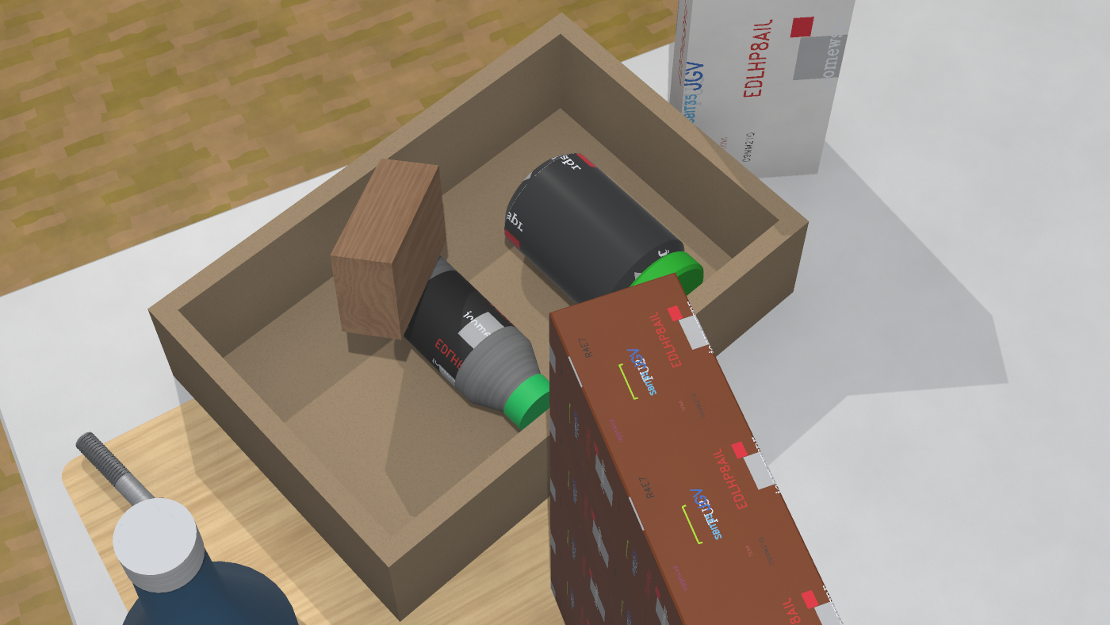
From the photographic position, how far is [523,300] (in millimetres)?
1044

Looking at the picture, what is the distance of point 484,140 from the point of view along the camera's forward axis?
1073 mm

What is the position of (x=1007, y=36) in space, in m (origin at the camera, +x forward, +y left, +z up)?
(1.146, -0.288, 0.176)

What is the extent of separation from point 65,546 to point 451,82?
45.02 inches

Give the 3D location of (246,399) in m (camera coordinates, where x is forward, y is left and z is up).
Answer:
(0.930, 0.159, -0.045)

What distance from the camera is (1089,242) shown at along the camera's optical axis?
3.504ft

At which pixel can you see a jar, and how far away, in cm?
(591, 232), 99.2 cm

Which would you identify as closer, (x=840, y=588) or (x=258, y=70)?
(x=840, y=588)

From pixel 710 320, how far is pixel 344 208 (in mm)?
214

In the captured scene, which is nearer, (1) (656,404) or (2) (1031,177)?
(1) (656,404)

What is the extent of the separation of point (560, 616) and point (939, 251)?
1.051ft

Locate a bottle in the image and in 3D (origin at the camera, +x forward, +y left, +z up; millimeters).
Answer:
(477, 347), at (975, 42, -19)

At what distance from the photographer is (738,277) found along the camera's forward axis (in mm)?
967

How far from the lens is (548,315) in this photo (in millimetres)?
1039

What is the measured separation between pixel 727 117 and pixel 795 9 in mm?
97

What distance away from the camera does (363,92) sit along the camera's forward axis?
6.657 ft

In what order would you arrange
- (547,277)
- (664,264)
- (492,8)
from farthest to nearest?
(492,8), (547,277), (664,264)

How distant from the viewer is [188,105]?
6.626 feet

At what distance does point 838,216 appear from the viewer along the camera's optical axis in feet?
3.535
